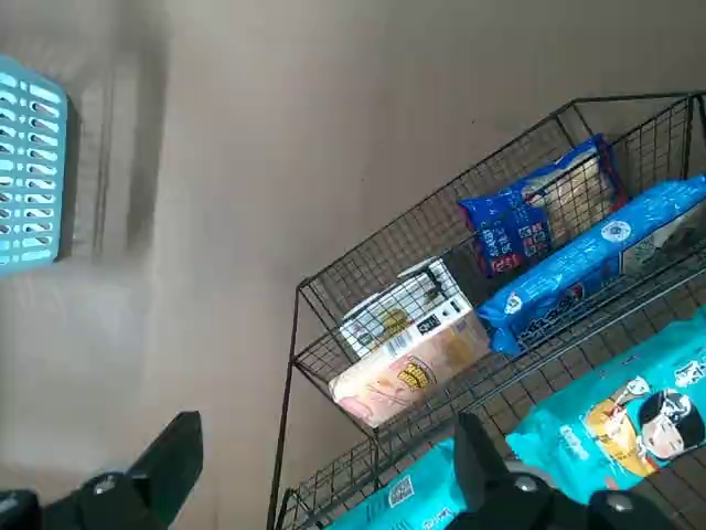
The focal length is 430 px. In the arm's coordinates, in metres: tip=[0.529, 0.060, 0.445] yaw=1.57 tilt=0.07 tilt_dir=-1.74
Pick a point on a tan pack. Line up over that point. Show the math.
Tan pack: at (407, 354)
Spot straight below the gripper: (371, 273)
Offset right in the image ≈ 0.039 m
Offset up in the image ≈ -0.052 m
Image right, in the arm's axes = (cos(yaw), sin(yaw)) = (cos(1.57), sin(1.57)) = (0.001, 1.000)
Image up, in the arm's axes = (-sin(yaw), cos(yaw)) = (-1.000, 0.001)
Move = offset right * image right + offset up * image up = 0.039 * (0.001, 1.000) + (-0.052) * (-1.000, 0.001) = (0.052, 0.039) m
Goal = tip + move = (0.529, 0.060) + (0.052, 0.039) = (0.581, 0.099) m
Distance to move = sqrt(0.052^2 + 0.039^2) = 0.065 m
Lined up already (within 0.02 m)? 0.065 >= 0.02, so no
